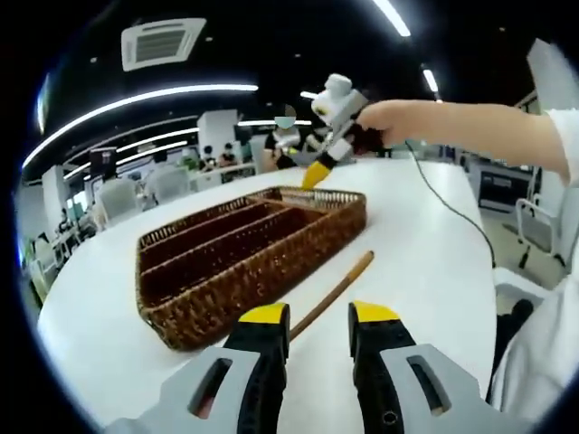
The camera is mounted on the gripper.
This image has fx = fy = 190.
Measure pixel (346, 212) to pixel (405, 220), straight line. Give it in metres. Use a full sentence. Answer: A straight line from pixel (346, 212) to pixel (405, 220) would be 0.14 m long.
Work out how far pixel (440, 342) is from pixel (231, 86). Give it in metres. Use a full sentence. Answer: The straight-line distance between pixel (440, 342) and pixel (231, 86) is 3.91 m.
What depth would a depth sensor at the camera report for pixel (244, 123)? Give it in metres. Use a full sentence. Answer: The depth of pixel (244, 123) is 3.75 m.
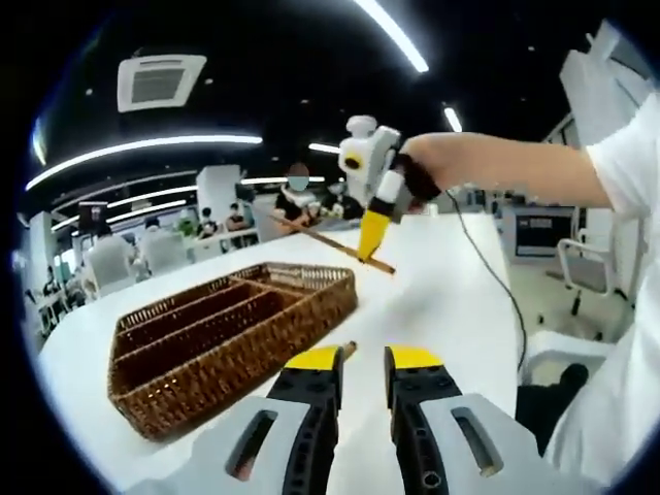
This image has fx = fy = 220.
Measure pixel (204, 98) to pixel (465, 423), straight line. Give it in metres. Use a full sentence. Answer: A straight line from pixel (204, 98) to pixel (465, 423) would be 3.18 m long.
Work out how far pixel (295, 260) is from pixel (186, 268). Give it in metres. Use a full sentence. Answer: The straight-line distance between pixel (295, 260) and pixel (186, 268) is 0.57 m.
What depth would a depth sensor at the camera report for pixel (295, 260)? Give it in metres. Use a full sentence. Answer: The depth of pixel (295, 260) is 0.65 m.
